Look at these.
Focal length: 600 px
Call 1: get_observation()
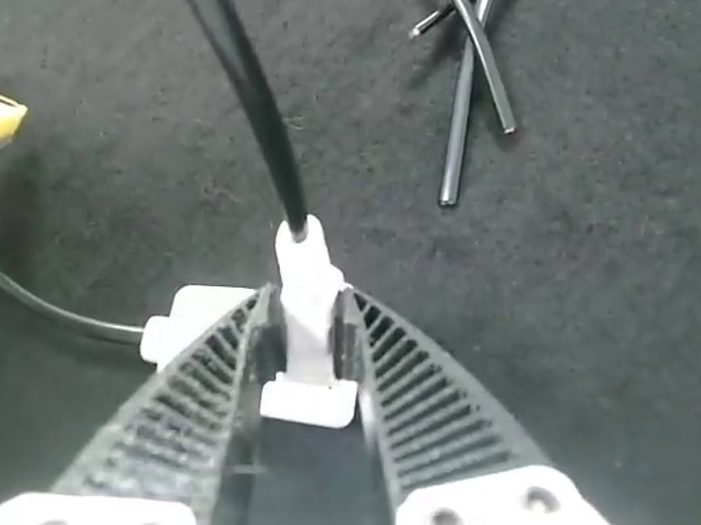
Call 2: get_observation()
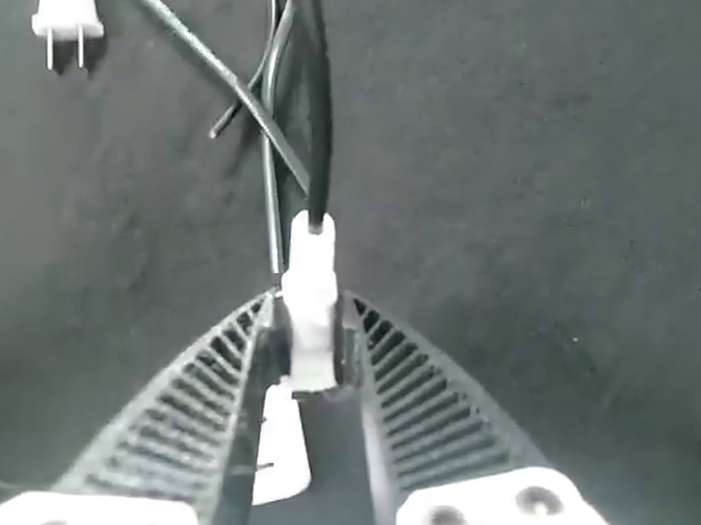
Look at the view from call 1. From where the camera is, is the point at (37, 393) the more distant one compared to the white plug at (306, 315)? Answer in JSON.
{"estimate": true}
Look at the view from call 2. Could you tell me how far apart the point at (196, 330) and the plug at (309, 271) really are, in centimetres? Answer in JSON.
{"estimate_cm": 8.5}
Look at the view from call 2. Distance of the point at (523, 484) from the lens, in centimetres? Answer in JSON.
{"estimate_cm": 8.1}
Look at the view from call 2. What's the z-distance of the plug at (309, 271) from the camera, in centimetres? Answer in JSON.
{"estimate_cm": 12.6}
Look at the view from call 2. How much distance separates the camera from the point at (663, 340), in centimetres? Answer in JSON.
{"estimate_cm": 17.8}
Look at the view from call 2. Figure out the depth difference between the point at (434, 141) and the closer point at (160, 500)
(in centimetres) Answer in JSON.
{"estimate_cm": 12.4}
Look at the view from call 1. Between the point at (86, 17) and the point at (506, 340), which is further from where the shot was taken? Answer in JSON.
{"estimate": "point at (86, 17)"}
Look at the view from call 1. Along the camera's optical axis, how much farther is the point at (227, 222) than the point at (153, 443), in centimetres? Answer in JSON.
{"estimate_cm": 9.0}
